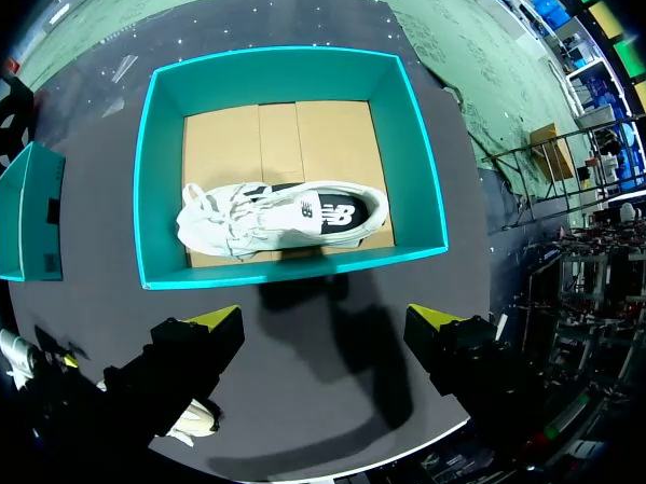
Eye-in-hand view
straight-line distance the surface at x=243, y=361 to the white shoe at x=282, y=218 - 268 millimetres
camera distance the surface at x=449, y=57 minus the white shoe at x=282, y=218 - 1107 millimetres
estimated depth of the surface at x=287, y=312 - 359 millimetres
